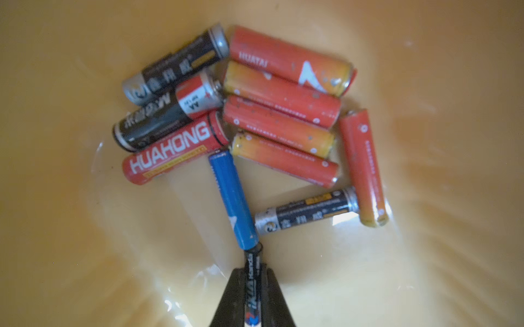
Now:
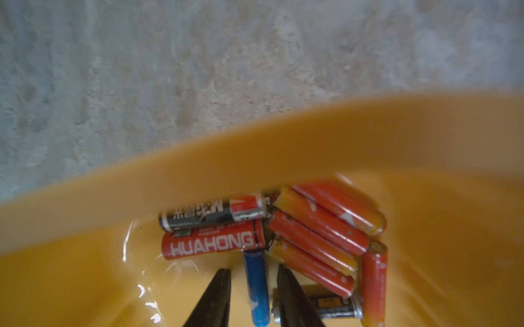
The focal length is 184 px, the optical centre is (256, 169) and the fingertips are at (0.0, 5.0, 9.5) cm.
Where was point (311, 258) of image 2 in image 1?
[282, 146]
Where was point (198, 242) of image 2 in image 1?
[155, 149]
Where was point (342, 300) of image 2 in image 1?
[333, 193]
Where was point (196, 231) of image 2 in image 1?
[153, 140]
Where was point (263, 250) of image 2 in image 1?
[227, 147]
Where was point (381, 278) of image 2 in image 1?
[366, 146]
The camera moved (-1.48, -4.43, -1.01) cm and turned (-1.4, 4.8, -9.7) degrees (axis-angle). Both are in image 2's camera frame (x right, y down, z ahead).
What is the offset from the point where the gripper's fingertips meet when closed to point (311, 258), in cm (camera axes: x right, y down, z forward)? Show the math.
Same point in image 1: (282, 146)
Lens distortion: small
Without the rotation = (282, 146) rotated by (1.4, -4.8, 9.7) degrees = (270, 145)
Disparity in y = 145 - 258 = -113 px
Pixels from centre = 145 - 169 = -24 px
Depth = (focal length * move down - pixels from centre * move ahead) / disparity = (184 * (-4.43) - (-24) * (-1.01)) / (-113) = (-815.12 - 24.24) / (-113) = -839.36 / (-113) = 7.4 cm
Right of the camera ≈ 2.3 cm
Down from the camera ≈ 3.4 cm
From the fingertips = (right, down, depth) - fingertips = (2.3, 3.4, 7.4) - (0.0, 5.0, 9.5) = (2.3, -1.6, -2.1) cm
Between the fingers? no
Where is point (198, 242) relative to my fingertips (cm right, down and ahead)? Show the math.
Same point in image 1: (155, 149)
Lens distortion: small
Without the rotation = (155, 149) rotated by (1.4, -4.8, 9.7) degrees = (139, 124)
Disparity in y = 124 - 242 = -118 px
Pixels from centre = 124 - 169 = -45 px
Depth = (focal length * move down - pixels from centre * move ahead) / disparity = (184 * (-4.43) - (-45) * (-1.01)) / (-118) = (-815.12 - 45.45) / (-118) = -860.57 / (-118) = 7.3 cm
Right of the camera ≈ -2.3 cm
Down from the camera ≈ 2.7 cm
From the fingertips = (right, down, depth) - fingertips = (-2.3, 2.7, 7.3) - (0.0, 5.0, 9.5) = (-2.3, -2.3, -2.2) cm
Between the fingers? no
